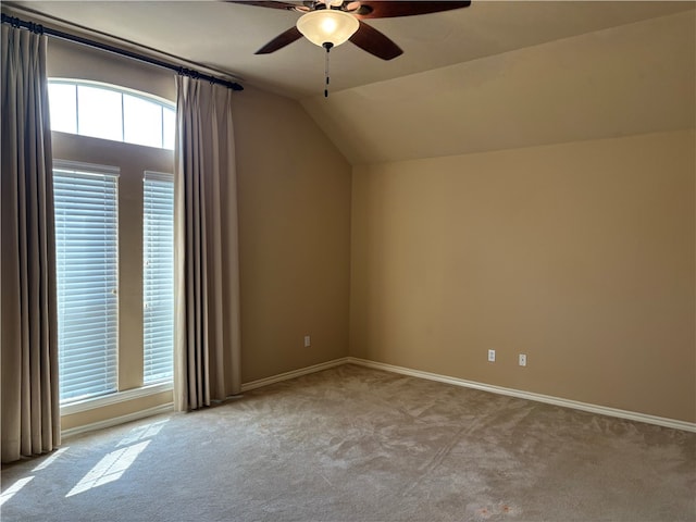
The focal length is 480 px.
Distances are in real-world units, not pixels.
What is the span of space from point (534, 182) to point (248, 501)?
3549 mm

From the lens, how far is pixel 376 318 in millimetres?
5582

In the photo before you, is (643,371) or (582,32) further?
(643,371)

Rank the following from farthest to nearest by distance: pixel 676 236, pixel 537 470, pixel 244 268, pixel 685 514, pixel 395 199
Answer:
pixel 395 199
pixel 244 268
pixel 676 236
pixel 537 470
pixel 685 514

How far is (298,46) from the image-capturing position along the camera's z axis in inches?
140

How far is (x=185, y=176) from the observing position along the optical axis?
395 centimetres

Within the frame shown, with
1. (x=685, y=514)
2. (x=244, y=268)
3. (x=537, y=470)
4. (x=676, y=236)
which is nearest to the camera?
(x=685, y=514)

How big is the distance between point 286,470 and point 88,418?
1.62 m

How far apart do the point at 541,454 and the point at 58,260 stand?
3587mm

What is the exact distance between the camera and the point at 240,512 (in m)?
2.53

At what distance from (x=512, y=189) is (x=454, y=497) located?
9.52 ft

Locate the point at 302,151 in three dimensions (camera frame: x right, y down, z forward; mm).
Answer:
(-479, -1159, 5121)

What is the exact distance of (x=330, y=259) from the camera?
5.50 m

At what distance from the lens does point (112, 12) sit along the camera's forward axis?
10.1 feet

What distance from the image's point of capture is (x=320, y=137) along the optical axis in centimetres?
532

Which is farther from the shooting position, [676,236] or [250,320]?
[250,320]

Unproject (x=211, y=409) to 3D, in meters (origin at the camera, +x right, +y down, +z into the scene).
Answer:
(-1.15, 1.25, 4.06)

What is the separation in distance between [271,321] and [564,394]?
2828 mm

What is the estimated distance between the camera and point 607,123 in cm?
394

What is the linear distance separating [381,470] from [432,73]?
3.12 meters

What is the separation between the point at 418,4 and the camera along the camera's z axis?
83.6 inches

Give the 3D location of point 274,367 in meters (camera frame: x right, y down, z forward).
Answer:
(-0.75, 1.08, 4.91)

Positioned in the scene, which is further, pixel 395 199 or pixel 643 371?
pixel 395 199
